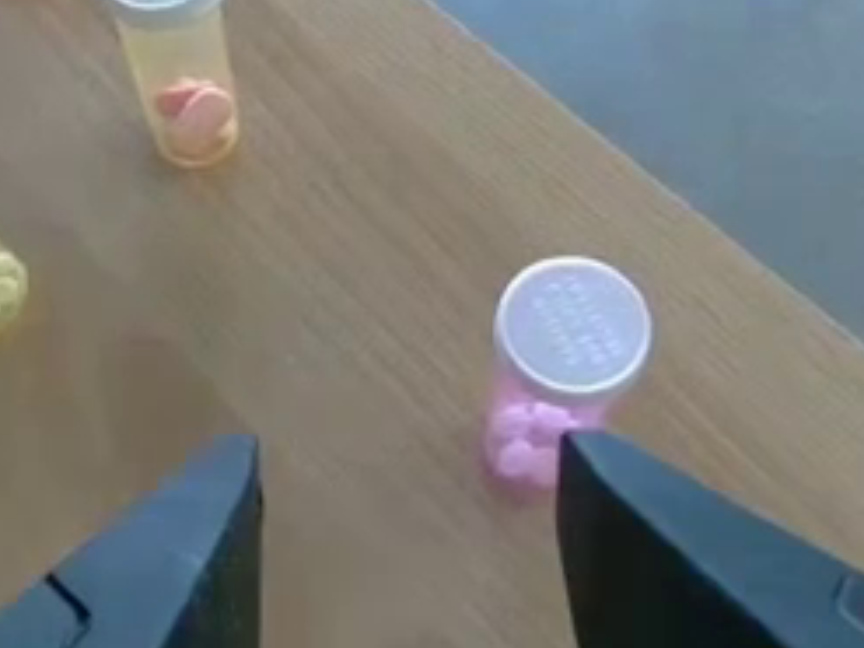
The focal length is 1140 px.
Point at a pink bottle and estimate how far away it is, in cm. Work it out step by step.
Pixel: (564, 362)
Edge pixels: (497, 367), (636, 379)
Size in pixels = sqrt((636 - 497)^2 + (379 - 367)^2) = 140 px
Real size ≈ 2.3 cm
Depth = focal length * real size / size in pixels = 1140 * 2.3 / 140 = 18.7 cm
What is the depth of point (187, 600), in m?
0.07
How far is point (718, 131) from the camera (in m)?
1.43
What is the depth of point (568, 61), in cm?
149.3
